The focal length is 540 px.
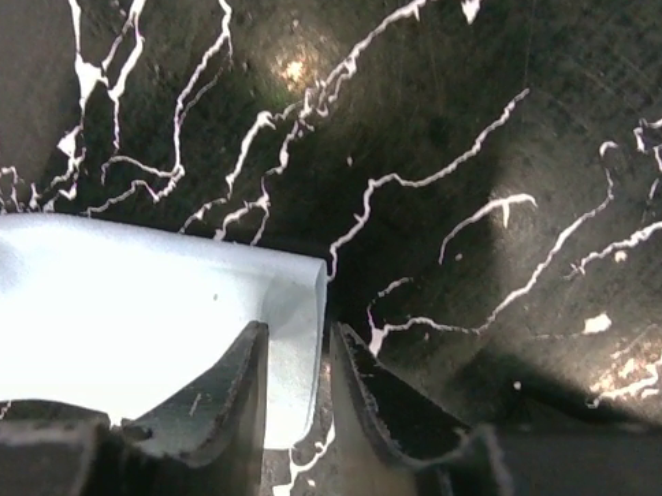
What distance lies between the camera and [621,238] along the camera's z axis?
0.13 meters

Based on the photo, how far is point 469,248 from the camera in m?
0.14

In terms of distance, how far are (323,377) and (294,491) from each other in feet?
0.14

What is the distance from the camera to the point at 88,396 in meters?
0.17

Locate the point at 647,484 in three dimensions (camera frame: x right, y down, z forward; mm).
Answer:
(19, 14, 32)

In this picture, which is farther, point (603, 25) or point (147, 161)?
point (147, 161)

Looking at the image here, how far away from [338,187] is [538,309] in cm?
6.1

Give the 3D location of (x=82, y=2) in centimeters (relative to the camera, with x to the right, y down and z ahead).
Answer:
(-6.6, -6.5, 13.9)

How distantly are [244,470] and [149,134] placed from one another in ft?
0.31

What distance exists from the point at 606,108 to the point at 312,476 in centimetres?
13.1

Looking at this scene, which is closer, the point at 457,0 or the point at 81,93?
the point at 457,0

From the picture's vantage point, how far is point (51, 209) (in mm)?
157

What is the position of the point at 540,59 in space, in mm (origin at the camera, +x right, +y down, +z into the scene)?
(48, -43, 125)

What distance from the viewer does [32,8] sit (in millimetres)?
142

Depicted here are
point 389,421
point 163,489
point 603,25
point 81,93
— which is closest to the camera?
point 163,489

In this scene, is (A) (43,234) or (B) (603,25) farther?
(A) (43,234)

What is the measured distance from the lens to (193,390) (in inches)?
3.69

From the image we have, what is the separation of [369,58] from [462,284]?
6.2 cm

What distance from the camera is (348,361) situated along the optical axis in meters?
0.12

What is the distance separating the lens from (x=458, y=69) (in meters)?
0.13

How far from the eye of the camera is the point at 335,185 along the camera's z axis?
0.14m

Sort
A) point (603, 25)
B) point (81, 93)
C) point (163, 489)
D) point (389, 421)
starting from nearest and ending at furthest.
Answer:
point (163, 489) → point (389, 421) → point (603, 25) → point (81, 93)
